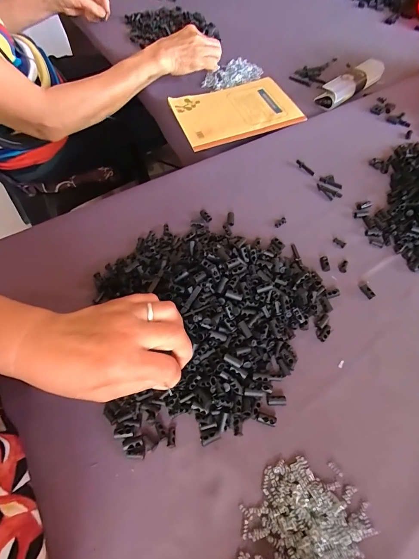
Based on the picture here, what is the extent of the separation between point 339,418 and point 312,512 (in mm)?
84

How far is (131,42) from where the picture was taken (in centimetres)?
68.8

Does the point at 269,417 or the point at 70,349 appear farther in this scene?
the point at 269,417

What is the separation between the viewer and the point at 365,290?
0.355m

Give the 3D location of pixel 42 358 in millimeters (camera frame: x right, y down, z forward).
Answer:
(-129, 61, 228)

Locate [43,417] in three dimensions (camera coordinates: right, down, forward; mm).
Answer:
(-167, 138, 296)

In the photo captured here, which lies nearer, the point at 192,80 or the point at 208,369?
the point at 208,369

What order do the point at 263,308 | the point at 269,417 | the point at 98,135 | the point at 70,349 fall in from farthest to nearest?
the point at 98,135 → the point at 263,308 → the point at 269,417 → the point at 70,349

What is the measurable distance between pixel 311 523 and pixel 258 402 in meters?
0.100

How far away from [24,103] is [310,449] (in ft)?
1.950

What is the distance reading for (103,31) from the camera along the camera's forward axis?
749 mm

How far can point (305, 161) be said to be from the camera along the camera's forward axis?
456 mm

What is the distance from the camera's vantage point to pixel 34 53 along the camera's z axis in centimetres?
61.0

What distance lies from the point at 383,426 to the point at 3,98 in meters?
0.644

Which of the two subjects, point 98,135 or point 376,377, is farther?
point 98,135

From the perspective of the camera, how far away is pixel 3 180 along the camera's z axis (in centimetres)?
67.4

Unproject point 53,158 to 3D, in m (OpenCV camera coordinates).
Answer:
(-0.347, -0.269, 0.655)

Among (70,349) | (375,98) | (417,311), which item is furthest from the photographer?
(375,98)

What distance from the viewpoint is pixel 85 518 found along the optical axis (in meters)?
0.250

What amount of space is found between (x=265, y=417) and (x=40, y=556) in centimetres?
20.5

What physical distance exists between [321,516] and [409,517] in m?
0.081

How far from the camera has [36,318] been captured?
248mm

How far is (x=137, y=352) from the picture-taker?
22.5 cm
